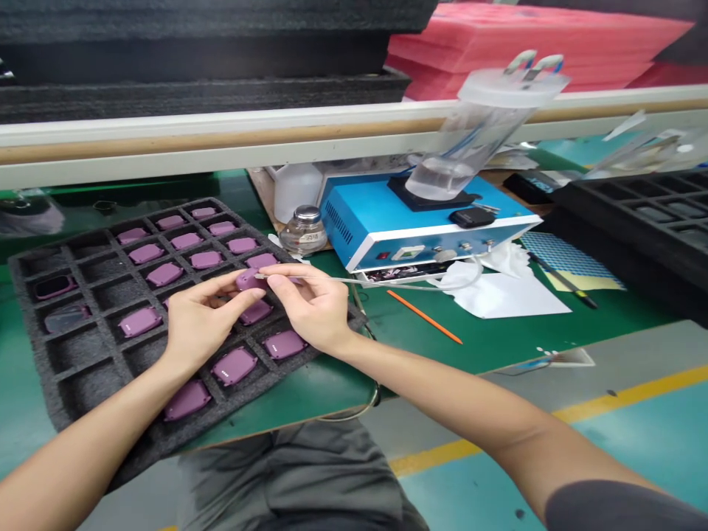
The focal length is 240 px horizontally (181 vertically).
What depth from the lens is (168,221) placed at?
36.4 cm

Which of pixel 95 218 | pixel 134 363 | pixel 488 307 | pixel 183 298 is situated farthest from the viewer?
pixel 95 218

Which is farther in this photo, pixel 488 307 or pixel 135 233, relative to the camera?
pixel 488 307

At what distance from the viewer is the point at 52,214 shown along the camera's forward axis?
2.007 feet

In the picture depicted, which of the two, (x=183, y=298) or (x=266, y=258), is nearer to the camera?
(x=183, y=298)

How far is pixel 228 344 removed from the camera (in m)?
0.259

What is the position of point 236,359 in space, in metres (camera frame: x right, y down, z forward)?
(-0.136, 0.149, 0.253)

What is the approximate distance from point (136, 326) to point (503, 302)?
0.546 meters

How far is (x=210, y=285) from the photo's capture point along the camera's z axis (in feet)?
0.712

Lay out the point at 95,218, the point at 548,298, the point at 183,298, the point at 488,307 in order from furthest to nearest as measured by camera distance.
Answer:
the point at 95,218 → the point at 548,298 → the point at 488,307 → the point at 183,298

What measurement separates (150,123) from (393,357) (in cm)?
39.6

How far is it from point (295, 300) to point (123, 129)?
272 millimetres

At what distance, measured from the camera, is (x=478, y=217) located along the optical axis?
14.51 inches

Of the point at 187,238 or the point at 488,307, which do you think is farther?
the point at 488,307

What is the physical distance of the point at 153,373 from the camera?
0.554 feet

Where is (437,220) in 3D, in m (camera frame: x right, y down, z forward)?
(0.104, -0.079, 0.376)

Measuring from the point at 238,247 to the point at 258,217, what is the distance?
0.165m

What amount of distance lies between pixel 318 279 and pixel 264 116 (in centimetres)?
22.4

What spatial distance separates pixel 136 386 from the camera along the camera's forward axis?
160mm

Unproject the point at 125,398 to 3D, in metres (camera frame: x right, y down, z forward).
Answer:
(-0.192, 0.154, 0.152)

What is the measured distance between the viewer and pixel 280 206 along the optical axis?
1.338 feet

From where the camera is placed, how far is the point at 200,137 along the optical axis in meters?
0.205

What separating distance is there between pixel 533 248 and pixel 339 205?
42.9 cm
